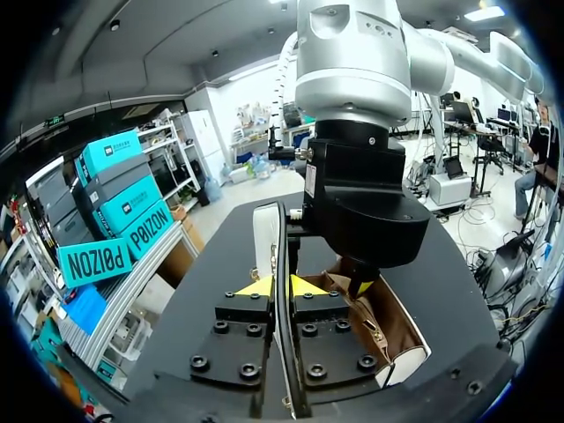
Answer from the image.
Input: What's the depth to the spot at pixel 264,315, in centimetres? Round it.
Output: ~7 centimetres
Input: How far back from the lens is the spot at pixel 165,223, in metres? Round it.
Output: ~0.89 metres
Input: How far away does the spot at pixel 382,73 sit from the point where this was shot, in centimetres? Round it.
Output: ~9 centimetres
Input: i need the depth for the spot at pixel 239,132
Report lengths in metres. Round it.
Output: ~4.73 metres
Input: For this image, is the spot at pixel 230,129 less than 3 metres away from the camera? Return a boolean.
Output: false
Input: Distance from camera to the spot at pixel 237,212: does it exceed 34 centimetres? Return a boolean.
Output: true
